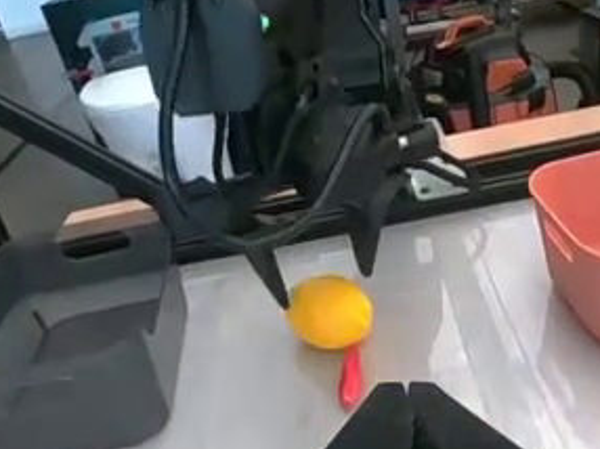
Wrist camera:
In the real world, how wide is the yellow lemon at x=328, y=301, in inches?
=> 2.3
Estimate how far from the lens the yellow lemon at x=328, y=301 is. Use inches.
=> 18.5
